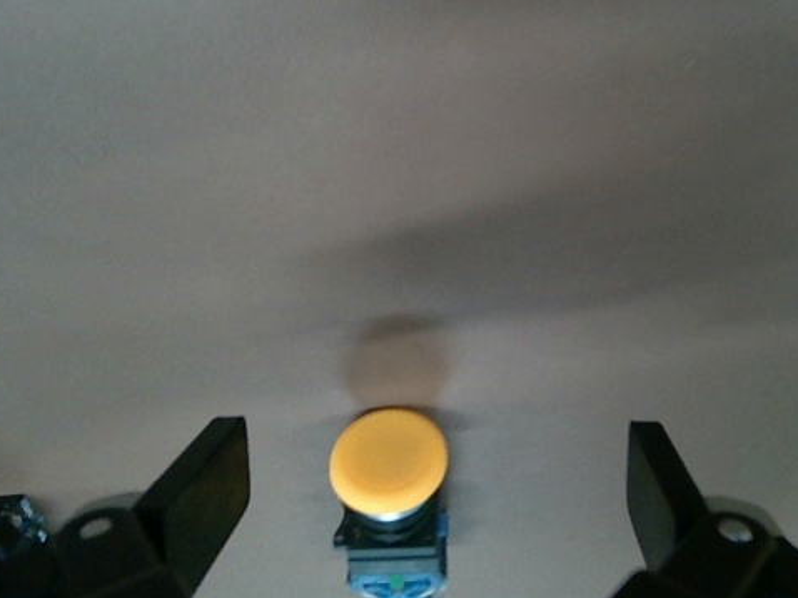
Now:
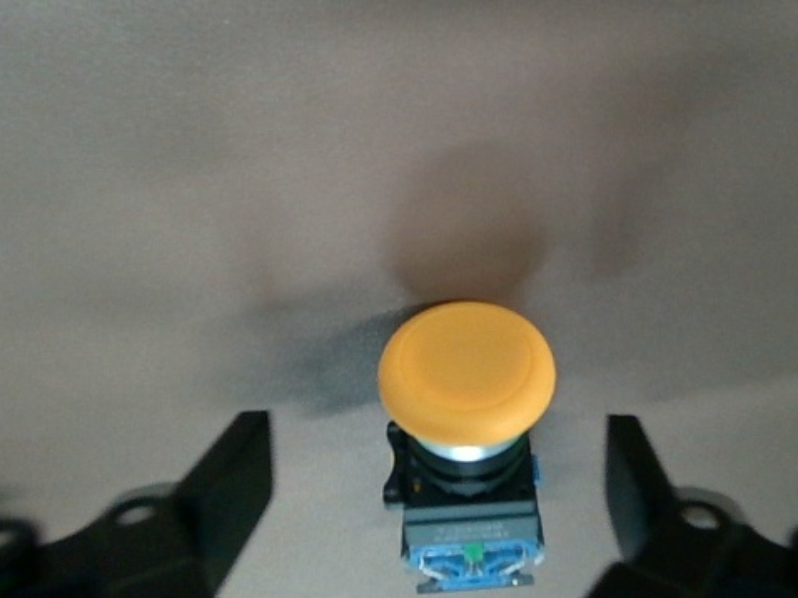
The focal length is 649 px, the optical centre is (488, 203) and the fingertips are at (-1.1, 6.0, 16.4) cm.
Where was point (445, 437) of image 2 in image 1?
[372, 507]
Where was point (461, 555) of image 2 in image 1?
[388, 583]
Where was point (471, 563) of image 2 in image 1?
[396, 589]
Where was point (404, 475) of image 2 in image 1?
[349, 526]
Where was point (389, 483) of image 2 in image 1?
[338, 531]
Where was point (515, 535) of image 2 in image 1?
[423, 570]
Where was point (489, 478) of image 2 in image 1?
[404, 532]
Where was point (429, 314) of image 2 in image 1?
[363, 421]
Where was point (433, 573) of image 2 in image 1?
[369, 595]
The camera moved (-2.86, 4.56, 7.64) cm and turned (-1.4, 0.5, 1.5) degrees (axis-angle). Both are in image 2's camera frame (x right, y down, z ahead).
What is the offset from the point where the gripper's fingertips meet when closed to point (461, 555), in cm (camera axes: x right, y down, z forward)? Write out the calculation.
Match in image 1: (388, 583)
Lens distortion: small
Corrected for the turn = (388, 583) rotated by (1.4, -0.5, -1.5) degrees = (393, 565)
Shift in x = 393 - 461 = -68 px
Pixels from centre = 393 - 488 = -95 px
Depth = (focal length · move right - pixels from centre · move ahead) / shift = (649 · (-2.86) - (-95) · 7.64) / (-68) = (-1856.14 - (-725.8)) / (-68) = -1130.34 / (-68) = 16.6 cm
Right of the camera = (x - centre x) · depth / focal length = (461 - 488) · 16.6 / 649 = -0.7 cm
Down from the camera = (y - centre y) · depth / focal length = (555 - 203) · 16.6 / 649 = 9.0 cm
From the fingertips = (right, down, depth) - fingertips = (-0.7, 9.0, 16.6) - (-1.1, 6.0, 16.4) = (0.4, 3.0, 0.2) cm
Between the fingers? no
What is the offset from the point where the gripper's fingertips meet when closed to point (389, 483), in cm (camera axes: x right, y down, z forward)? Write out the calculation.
Match in image 1: (338, 531)
Lens distortion: small
Corrected for the turn = (338, 531) rotated by (1.4, -0.5, -1.5) degrees = (342, 516)
Shift in x = 342 - 389 = -47 px
Pixels from centre = 342 - 488 = -146 px
Depth = (focal length · move right - pixels from centre · move ahead) / shift = (649 · (-2.86) - (-146) · 7.64) / (-47) = (-1856.14 - (-1115.44)) / (-47) = -740.7 / (-47) = 15.8 cm
Right of the camera = (x - centre x) · depth / focal length = (389 - 488) · 15.8 / 649 = -2.4 cm
Down from the camera = (y - centre y) · depth / focal length = (483 - 203) · 15.8 / 649 = 6.8 cm
From the fingertips = (right, down, depth) - fingertips = (-2.4, 6.8, 15.8) - (-1.1, 6.0, 16.4) = (-1.3, 0.8, -0.6) cm
Between the fingers? yes
